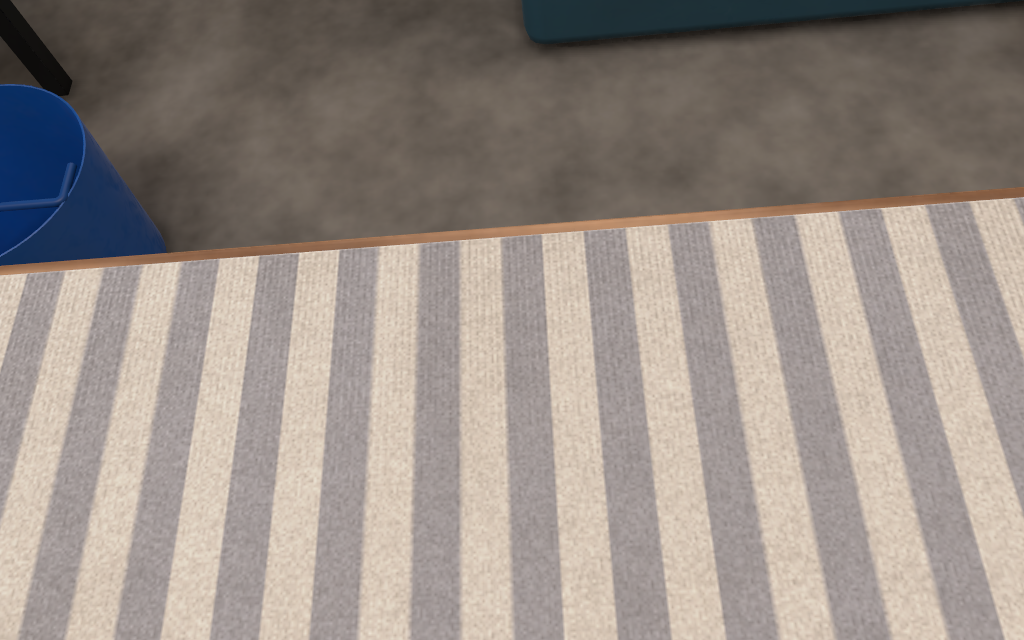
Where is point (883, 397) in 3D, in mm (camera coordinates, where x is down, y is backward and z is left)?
(65, -703, -310)

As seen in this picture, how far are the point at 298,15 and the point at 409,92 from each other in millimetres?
423

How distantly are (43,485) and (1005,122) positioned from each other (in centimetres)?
192.2

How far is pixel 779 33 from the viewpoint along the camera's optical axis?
200.4 centimetres

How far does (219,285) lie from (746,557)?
53.8cm

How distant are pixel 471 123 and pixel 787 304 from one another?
133.3 centimetres

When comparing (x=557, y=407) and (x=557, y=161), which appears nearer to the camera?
(x=557, y=407)

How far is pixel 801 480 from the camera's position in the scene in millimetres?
677

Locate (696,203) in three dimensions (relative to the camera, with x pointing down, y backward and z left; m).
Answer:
(-0.249, -1.800, -0.394)

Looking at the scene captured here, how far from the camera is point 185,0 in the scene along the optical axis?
2.250 m

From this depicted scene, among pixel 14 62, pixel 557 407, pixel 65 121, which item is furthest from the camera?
pixel 14 62

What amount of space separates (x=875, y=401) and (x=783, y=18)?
1.519m

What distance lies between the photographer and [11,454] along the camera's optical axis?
0.752 meters

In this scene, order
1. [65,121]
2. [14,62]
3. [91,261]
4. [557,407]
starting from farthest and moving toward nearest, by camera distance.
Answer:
[14,62], [65,121], [91,261], [557,407]

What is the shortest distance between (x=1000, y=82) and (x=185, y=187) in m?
1.857

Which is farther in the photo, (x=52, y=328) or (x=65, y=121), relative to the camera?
(x=65, y=121)

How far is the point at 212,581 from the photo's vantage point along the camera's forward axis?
682mm

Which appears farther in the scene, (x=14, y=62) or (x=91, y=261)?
(x=14, y=62)

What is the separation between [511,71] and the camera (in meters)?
2.025

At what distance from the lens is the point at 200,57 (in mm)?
2144

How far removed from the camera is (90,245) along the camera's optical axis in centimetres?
156.2

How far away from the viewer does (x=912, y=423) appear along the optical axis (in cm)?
69.0

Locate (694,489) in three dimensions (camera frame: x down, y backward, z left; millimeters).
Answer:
(137, -681, -147)
